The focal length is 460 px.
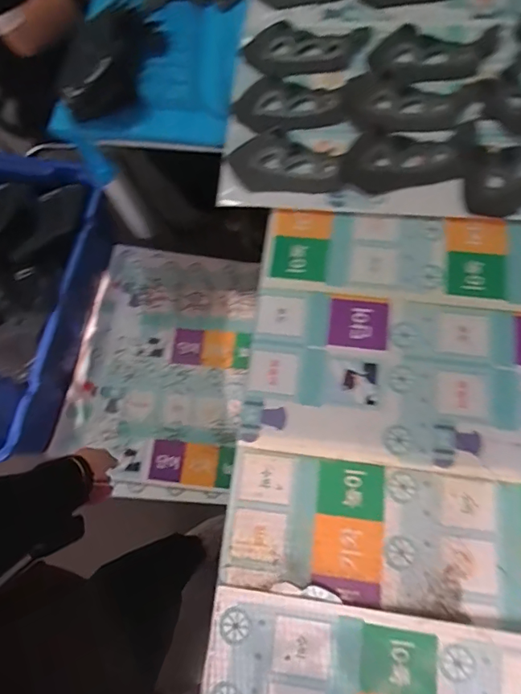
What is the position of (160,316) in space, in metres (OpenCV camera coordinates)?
(-0.243, -0.073, 1.116)

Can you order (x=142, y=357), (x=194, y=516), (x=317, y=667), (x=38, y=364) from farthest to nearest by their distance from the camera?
(x=194, y=516), (x=142, y=357), (x=38, y=364), (x=317, y=667)

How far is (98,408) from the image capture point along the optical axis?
41.42 inches

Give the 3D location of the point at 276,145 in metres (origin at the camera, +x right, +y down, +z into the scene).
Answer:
(0.027, -0.334, 0.762)

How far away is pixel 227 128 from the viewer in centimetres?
79.1

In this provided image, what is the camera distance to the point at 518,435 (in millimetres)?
612

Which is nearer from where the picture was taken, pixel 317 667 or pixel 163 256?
pixel 317 667

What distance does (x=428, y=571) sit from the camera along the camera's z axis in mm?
569

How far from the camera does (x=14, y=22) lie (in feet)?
3.051

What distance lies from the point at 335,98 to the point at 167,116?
11.70 inches

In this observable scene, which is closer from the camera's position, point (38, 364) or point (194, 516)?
point (38, 364)

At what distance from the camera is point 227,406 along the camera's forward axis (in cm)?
102.6

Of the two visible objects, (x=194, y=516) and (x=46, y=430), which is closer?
(x=46, y=430)

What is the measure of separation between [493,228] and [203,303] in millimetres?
643

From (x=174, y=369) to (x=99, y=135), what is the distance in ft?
1.659

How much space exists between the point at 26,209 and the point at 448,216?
0.908 metres

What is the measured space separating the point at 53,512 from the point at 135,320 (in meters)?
0.574

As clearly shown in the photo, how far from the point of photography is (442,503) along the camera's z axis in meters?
0.591

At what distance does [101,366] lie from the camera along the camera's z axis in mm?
1091

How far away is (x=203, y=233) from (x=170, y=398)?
625mm

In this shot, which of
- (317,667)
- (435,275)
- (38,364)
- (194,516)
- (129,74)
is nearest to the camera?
(317,667)

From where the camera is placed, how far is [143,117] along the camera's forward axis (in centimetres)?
83.6

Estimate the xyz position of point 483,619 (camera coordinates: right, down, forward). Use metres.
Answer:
(0.265, 0.324, 0.545)
